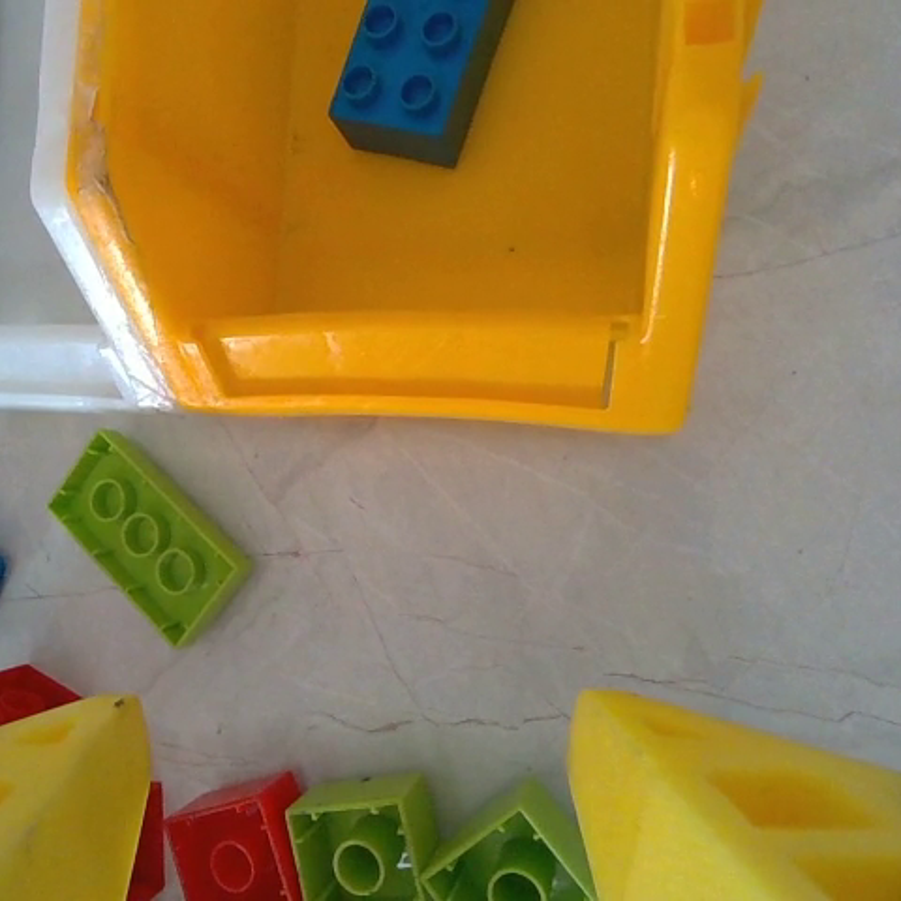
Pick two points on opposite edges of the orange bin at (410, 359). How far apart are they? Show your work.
Actual size ~ 12.9 cm
Edges: (42, 216), (721, 216)
Size in the image = 721 - 42 = 679 px
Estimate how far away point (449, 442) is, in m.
0.197
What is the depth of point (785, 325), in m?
0.170
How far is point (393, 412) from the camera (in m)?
0.171
